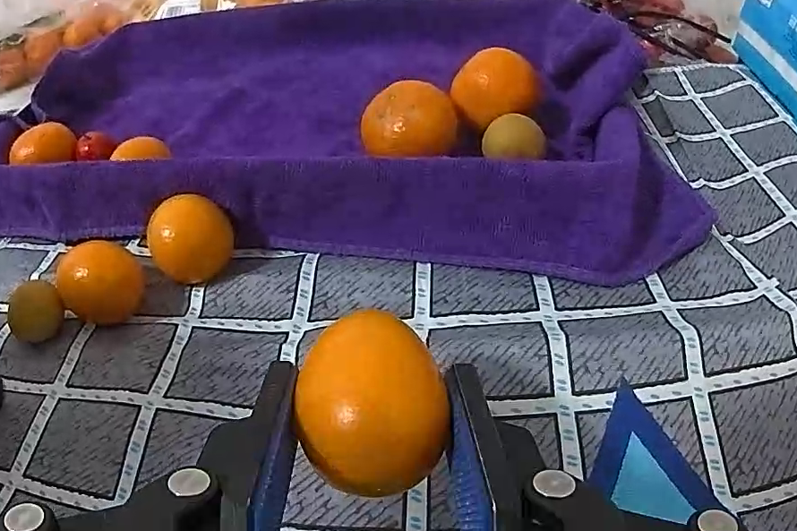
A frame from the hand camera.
After rotating the image 360 degrees, is the small yellow fruit @ (512, 136) on the right or left of the small red fruit @ (94, 144)?
(1) left (2) right
(2)
Measured horizontally, which is nearer the right border of the photo: the small red fruit @ (94, 144) or the small yellow fruit @ (512, 136)?
(1) the small red fruit (2) the small yellow fruit
(2)
If the rule is 'grab the small yellow fruit @ (512, 136) unless it is farther from the camera than the orange @ (372, 411)', should the small yellow fruit @ (512, 136) be grabbed?
(1) no (2) yes
(1)
Trimming the image from the bottom edge upward, which of the small yellow fruit @ (512, 136) or the orange @ (372, 411) stays visible longer?
(1) the orange (2) the small yellow fruit
(2)
